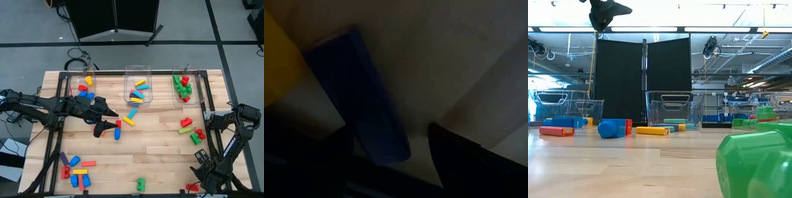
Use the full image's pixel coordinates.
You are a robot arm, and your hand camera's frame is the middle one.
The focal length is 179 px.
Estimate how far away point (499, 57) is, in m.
0.077
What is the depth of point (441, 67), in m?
0.080
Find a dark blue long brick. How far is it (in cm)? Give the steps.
Position in the image: (362, 104)
Opposite edges: (339, 113), (386, 90)
Apparent span = sqrt((386 - 339)^2 + (113 - 90)^2) = 52 px
True span ≈ 2.4 cm
Depth = focal length * true span / apparent span = 179 * 2.4 / 52 = 8.3 cm
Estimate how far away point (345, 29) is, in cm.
7.1
